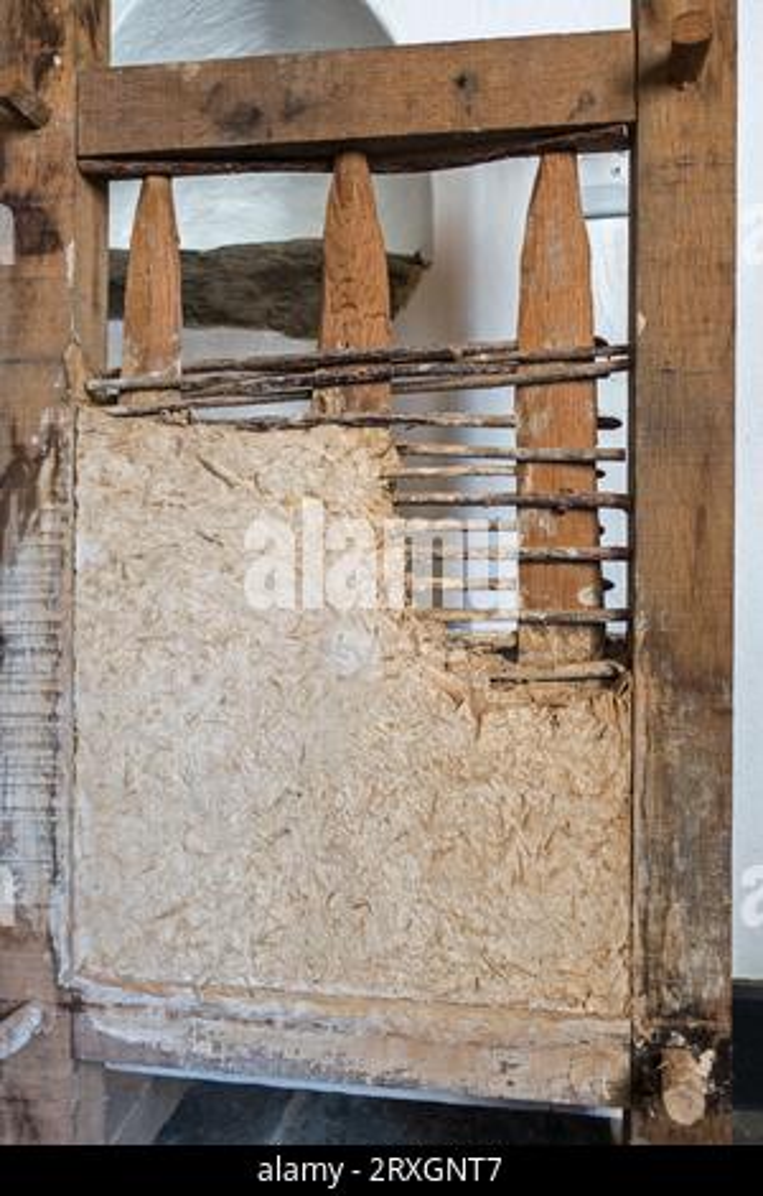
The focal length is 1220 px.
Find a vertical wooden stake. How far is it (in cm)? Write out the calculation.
Position in the image: (558, 408)
Opposite edges: (553, 153), (563, 662)
Size in the image = √((563 - 553)² + (662 - 153)²) = 509 px
Actual size ≈ 61.2 cm
Depth = focal length · actual size / size in the image = 1220 · 61.2 / 509 = 146.7 cm
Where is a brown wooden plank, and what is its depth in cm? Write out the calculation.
Position in the image: (359, 100)
Opposite edges: (80, 120), (629, 80)
Size in the image = √((629 - 80)² + (120 - 80)²) = 550 px
Actual size ≈ 65.8 cm
Depth = focal length · actual size / size in the image = 1220 · 65.8 / 550 = 146.0 cm
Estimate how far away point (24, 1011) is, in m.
1.508
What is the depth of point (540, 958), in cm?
144.3
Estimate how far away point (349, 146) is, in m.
1.475
